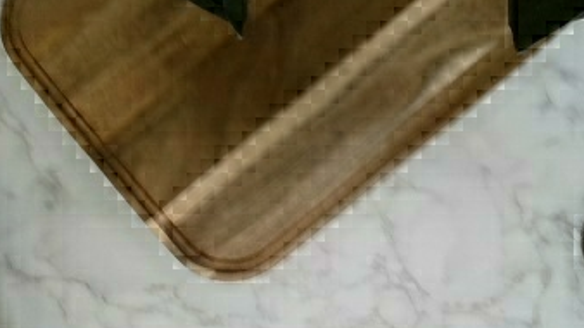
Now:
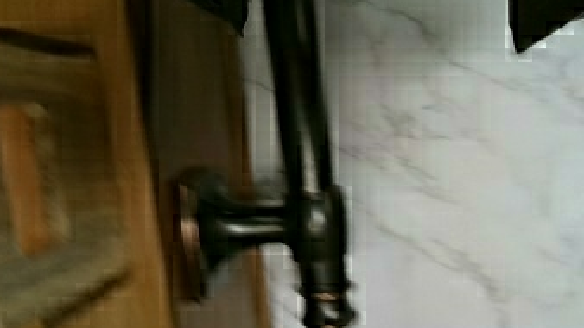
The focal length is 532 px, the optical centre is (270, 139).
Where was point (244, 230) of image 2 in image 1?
out of view
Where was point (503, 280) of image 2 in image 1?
out of view
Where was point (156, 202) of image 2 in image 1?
out of view
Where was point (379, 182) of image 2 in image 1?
out of view
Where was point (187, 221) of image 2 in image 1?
out of view
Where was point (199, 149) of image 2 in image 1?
out of view
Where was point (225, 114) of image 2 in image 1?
out of view
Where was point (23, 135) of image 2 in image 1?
out of view
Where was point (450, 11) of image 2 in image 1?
[102, 274]
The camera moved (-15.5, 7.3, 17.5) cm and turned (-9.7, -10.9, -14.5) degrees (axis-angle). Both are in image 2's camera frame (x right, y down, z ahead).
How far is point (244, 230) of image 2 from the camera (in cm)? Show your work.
Match in image 1: out of view, so can't triangulate
Depth by eye ≈ 21.2 cm
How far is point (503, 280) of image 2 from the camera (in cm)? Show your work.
Match in image 1: out of view, so can't triangulate
Depth by eye ≈ 27.5 cm
